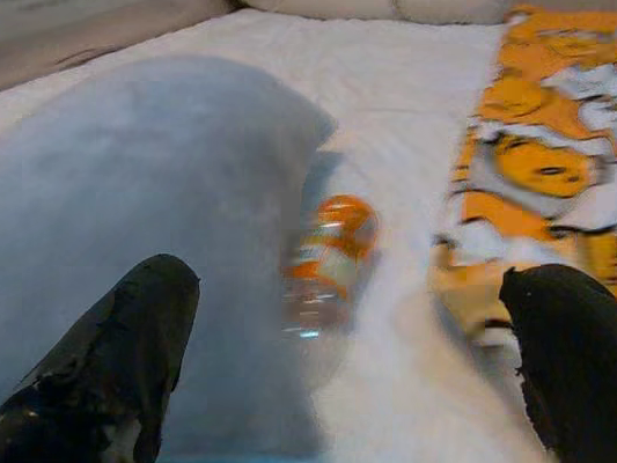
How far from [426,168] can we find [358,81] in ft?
0.98

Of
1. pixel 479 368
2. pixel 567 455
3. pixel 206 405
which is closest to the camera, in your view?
pixel 567 455

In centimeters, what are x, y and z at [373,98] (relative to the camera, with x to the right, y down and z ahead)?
(9.7, -19.8, 70.5)

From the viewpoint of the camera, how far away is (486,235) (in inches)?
15.86

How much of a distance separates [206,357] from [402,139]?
455 millimetres

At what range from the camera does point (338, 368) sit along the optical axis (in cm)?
31.5

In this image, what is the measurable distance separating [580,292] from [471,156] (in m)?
0.47

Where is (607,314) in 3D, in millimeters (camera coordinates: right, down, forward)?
(47, 13, 73)

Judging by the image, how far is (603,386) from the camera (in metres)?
0.07

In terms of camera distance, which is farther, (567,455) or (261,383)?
(261,383)

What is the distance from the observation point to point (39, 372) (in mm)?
62

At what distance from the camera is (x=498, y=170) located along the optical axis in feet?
1.61

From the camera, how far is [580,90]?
67.2 cm

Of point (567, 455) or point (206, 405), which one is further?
point (206, 405)

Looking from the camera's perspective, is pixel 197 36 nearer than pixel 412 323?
No

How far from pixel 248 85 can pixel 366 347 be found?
0.730ft

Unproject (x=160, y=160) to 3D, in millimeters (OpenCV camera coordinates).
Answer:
(-76, -37, 244)

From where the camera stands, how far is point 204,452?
197 millimetres

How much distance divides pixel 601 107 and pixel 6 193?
2.251ft

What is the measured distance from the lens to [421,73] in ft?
2.58

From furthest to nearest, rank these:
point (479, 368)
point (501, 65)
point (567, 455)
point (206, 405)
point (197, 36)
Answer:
1. point (197, 36)
2. point (501, 65)
3. point (479, 368)
4. point (206, 405)
5. point (567, 455)

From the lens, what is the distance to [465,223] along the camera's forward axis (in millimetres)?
420

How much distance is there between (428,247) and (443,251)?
0.02 metres
